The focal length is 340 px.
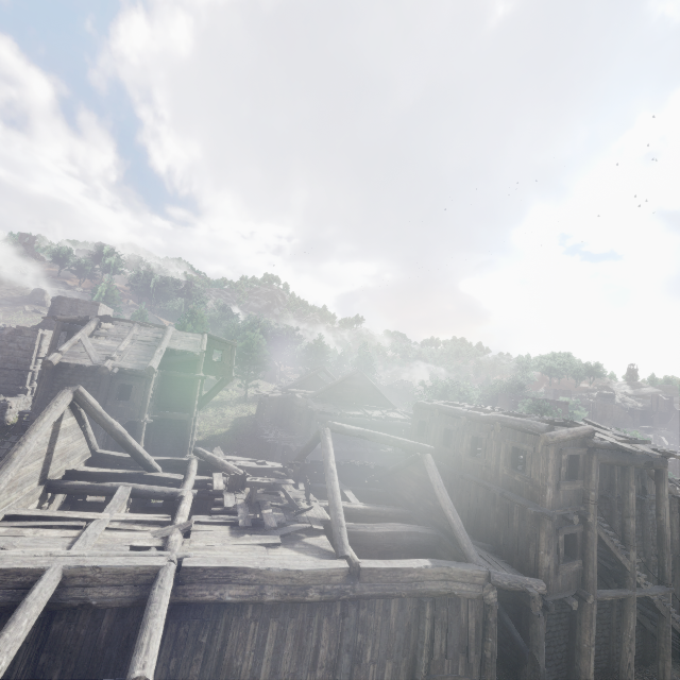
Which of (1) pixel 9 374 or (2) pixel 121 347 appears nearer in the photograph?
(2) pixel 121 347

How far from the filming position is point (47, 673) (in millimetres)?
7090

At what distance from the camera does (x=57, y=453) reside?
11805 millimetres

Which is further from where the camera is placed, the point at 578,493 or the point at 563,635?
the point at 563,635

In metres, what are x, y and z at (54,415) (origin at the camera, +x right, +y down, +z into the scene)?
(-8.88, 2.37, 10.59)

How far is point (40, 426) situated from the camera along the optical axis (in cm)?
1009

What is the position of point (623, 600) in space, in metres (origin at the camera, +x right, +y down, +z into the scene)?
(11.08, 10.21, 13.30)

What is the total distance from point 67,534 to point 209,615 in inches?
171

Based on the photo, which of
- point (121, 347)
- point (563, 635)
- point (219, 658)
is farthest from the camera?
point (121, 347)

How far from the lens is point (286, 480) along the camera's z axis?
14.6 metres

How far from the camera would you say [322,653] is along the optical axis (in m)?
8.87

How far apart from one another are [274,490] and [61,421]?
7.99 metres

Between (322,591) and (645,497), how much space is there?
1734 centimetres

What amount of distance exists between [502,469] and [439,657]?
23.0 ft

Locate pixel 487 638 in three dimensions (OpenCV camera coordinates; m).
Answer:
(4.49, 9.09, 10.38)

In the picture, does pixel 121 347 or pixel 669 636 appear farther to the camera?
pixel 121 347

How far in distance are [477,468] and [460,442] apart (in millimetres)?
1532

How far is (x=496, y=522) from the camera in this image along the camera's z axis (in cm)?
1396

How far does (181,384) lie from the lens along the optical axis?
2495cm

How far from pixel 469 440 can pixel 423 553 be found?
5.67 m

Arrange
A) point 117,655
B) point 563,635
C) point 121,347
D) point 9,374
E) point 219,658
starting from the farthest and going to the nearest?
point 9,374 → point 121,347 → point 563,635 → point 219,658 → point 117,655

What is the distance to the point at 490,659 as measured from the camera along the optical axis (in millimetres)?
10266

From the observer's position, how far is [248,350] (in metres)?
44.2
